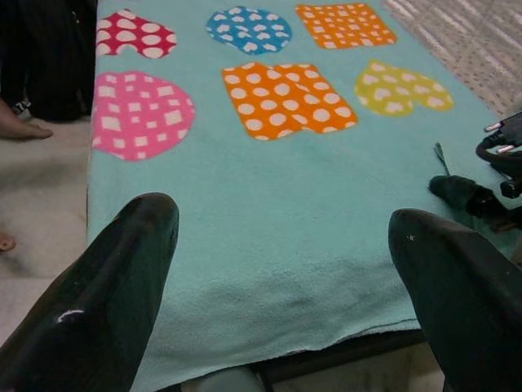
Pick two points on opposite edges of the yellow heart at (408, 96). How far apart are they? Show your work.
Physical size ≈ 12.2 cm
Endpoints: (356, 81), (449, 108)
Apparent size = √((449 - 356)² + (108 - 81)²) = 97 px
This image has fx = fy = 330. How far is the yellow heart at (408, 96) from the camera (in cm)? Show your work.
Distance from the camera = focal length × physical size / apparent size = 330 × 12.2 / 97 = 41.5 cm
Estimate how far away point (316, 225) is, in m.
0.29
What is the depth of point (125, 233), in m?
0.07
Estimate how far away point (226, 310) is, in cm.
25.3
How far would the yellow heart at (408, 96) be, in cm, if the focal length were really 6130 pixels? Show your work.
Distance from the camera = focal length × physical size / apparent size = 6130 × 12.2 / 97 = 771.0 cm
